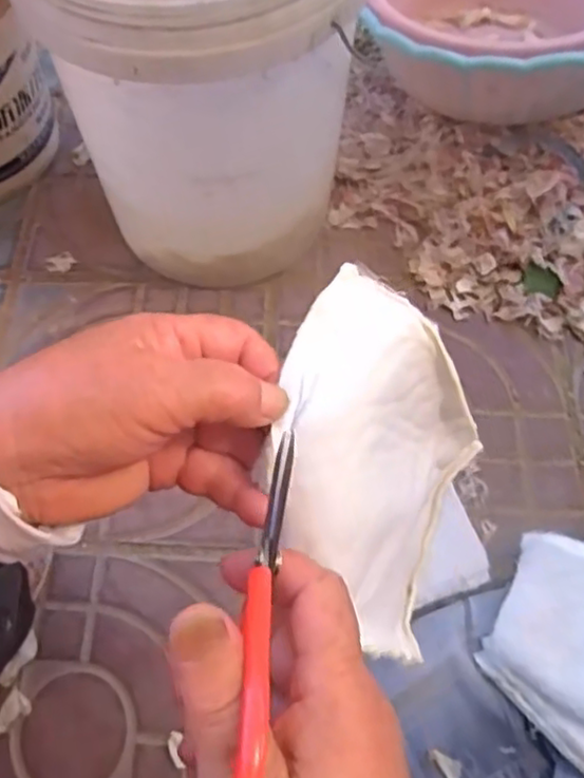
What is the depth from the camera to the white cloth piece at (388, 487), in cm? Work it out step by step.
Opposite edges: (343, 266), (419, 660)
Physical span across the view ≈ 16.7 cm
Apparent span = √((419 − 343)² + (660 − 266)²) = 401 px
Focal length ≈ 690 px
Depth = focal length × physical span / apparent span = 690 × 16.7 / 401 = 28.7 cm
